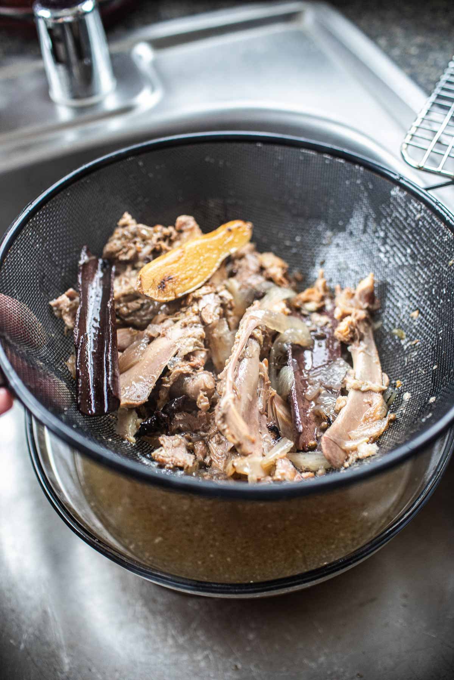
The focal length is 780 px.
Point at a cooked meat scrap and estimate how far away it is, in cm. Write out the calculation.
Pixel: (365, 372)
Opposite edges: (340, 465), (369, 275)
Apparent span = sqrt((369 - 340)^2 + (465 - 275)^2) = 192 px
Physical span ≈ 8.5 cm
Depth = focal length * physical span / apparent span = 780 * 8.5 / 192 = 34.5 cm
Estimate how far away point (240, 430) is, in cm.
30.8
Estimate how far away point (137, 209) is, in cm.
41.0
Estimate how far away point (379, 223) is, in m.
0.389
